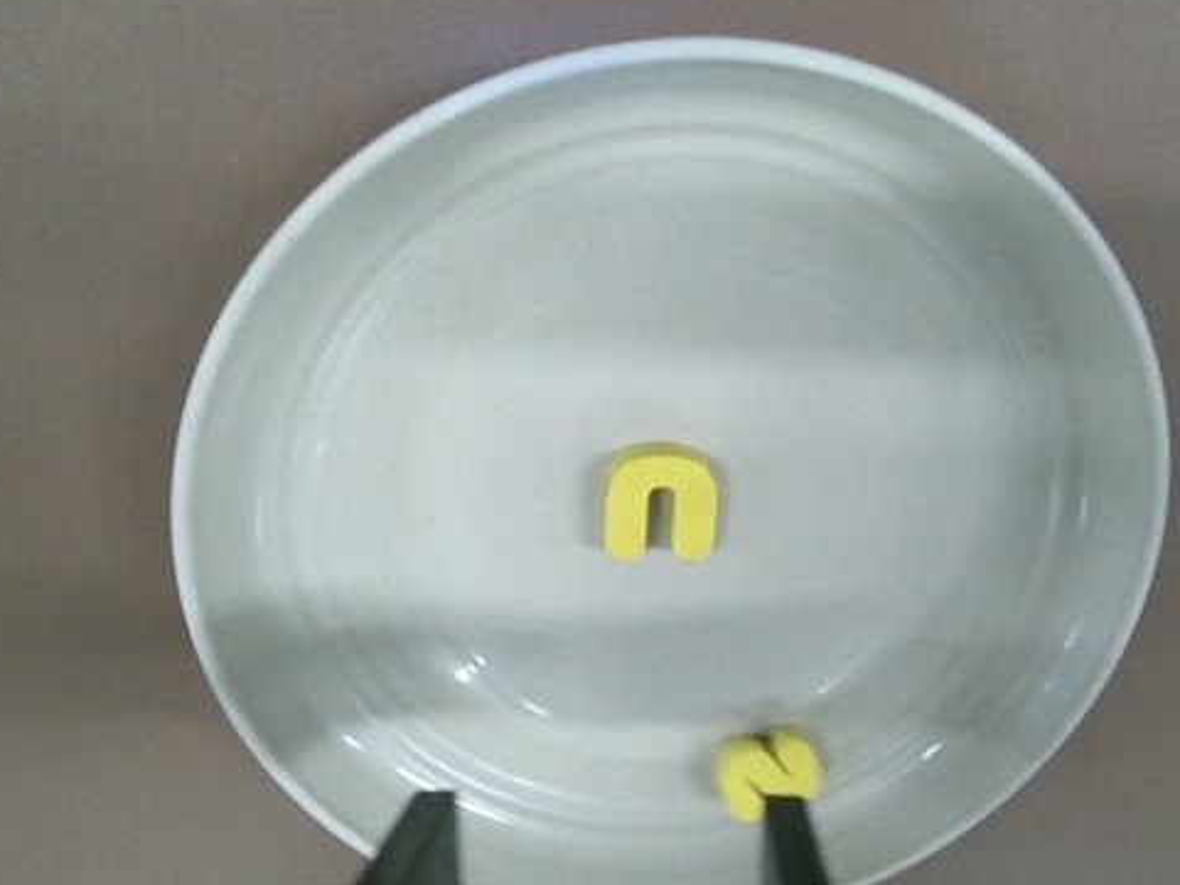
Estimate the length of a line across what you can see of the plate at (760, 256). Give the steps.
Real size ≈ 19.2 cm
Edge pixels: (191, 623), (1149, 343)
Apparent size = √((1149 − 191)² + (623 − 343)²) = 998 px
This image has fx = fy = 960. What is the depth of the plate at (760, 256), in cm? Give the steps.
Depth = focal length × real size / apparent size = 960 × 19.2 / 998 = 18.5 cm
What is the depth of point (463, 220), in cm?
17.4
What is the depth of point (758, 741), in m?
0.237
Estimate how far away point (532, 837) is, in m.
0.235
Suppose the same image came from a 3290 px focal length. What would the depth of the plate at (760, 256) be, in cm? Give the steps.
Depth = focal length × real size / apparent size = 3290 × 19.2 / 998 = 63.3 cm
